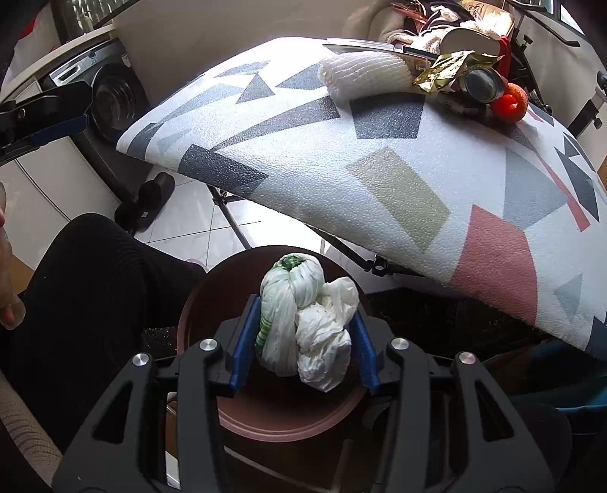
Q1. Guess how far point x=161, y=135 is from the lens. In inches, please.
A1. About 10.1 inches from the camera.

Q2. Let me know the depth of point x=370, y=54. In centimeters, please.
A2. Roughly 21.2 centimeters.

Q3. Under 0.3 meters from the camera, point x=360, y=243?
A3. Yep

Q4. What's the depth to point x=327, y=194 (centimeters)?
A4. Close to 16.4 centimeters.

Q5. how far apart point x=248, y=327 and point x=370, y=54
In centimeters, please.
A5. roughly 31.7 centimeters

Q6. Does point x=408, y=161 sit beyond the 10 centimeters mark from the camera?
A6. Yep

